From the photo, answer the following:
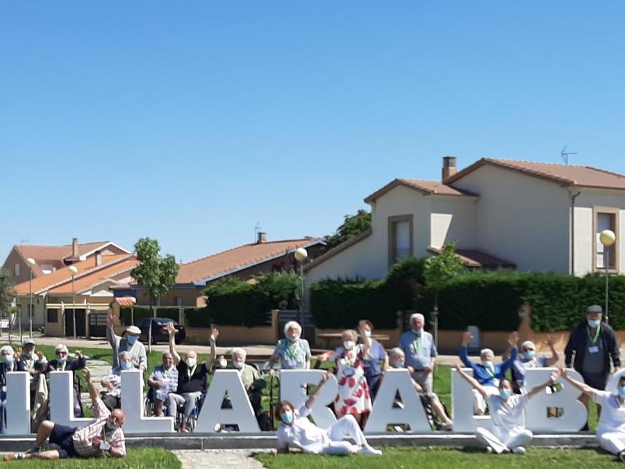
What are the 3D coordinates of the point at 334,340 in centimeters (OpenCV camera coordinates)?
(77, 374, 3511)

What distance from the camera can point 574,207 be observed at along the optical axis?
35.8 meters

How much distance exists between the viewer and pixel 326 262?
1738 inches

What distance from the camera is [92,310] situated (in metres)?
52.6

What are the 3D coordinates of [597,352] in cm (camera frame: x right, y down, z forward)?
(371, 154, 1303)

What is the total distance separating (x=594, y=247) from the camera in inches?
1430

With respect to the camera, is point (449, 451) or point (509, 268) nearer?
point (449, 451)

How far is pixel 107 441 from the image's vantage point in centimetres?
1138

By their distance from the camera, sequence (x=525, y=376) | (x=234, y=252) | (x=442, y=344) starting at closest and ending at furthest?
1. (x=525, y=376)
2. (x=442, y=344)
3. (x=234, y=252)

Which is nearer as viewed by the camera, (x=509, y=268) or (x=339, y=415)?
(x=339, y=415)

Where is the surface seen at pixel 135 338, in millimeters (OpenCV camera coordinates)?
(-2522, 1477, 14174)

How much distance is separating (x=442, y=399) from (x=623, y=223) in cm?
2283

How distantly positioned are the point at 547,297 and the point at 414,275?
4936 mm

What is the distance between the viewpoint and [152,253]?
41133mm

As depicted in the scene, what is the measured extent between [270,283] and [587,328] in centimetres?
2939

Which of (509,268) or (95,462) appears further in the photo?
(509,268)

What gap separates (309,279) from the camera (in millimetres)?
44474

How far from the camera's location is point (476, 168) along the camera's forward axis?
1561 inches

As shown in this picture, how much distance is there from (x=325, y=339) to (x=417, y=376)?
21.0 meters

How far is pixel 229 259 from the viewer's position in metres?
55.2

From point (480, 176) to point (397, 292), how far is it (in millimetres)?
6743

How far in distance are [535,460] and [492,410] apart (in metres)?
0.97

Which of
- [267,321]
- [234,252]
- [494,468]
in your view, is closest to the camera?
[494,468]
